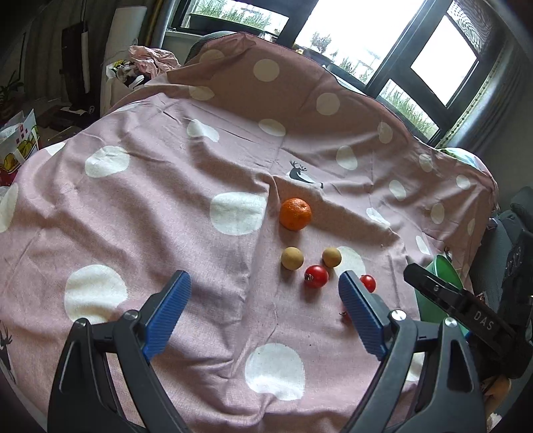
The real width of one of the tan fruits is roughly 3cm.
The distance from the cloth at pixel (x=133, y=206) to the tomato at pixel (x=316, y=276) is 22cm.
The image puts the cloth at a depth of 19cm.
The tan fruits have a depth from the camera of 23cm.
